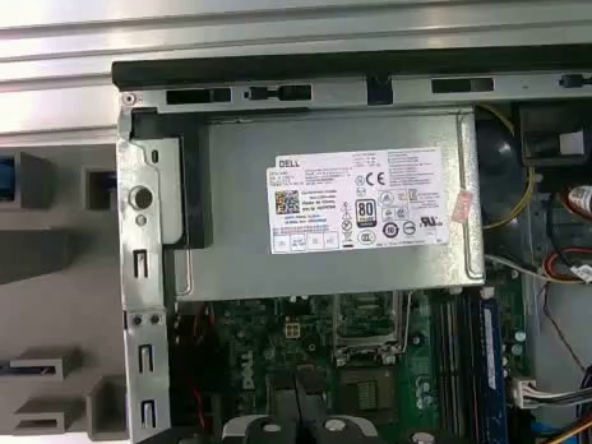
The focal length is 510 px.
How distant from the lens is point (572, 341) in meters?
0.394

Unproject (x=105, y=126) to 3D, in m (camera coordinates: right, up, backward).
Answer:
(-0.143, 0.071, -0.367)

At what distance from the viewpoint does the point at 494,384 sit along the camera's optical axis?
352 mm

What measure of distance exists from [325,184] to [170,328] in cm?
9.0

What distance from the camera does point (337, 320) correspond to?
14.29 inches

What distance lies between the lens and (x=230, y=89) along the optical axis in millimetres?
208

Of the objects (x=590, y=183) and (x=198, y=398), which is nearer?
(x=198, y=398)

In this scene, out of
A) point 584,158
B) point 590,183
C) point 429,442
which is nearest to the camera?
point 429,442

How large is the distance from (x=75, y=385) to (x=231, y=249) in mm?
220

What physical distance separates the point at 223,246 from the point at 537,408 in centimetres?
26.4

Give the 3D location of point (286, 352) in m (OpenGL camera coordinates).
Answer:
(-0.007, -0.091, -0.360)

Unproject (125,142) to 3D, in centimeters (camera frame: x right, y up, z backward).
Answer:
(-6.9, 3.3, -20.1)

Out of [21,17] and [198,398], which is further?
[21,17]

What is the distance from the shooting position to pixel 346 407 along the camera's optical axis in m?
0.364

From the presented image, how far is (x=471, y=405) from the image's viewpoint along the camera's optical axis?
0.366m

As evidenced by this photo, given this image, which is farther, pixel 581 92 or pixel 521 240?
pixel 521 240

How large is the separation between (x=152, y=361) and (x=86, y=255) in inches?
7.35

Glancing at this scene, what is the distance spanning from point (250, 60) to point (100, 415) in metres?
0.257

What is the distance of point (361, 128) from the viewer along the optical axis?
8.73 inches

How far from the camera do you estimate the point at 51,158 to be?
358mm

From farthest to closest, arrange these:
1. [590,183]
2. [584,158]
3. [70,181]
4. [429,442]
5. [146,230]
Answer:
[70,181] → [590,183] → [584,158] → [146,230] → [429,442]

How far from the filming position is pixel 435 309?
0.367 m

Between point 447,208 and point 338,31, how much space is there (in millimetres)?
213
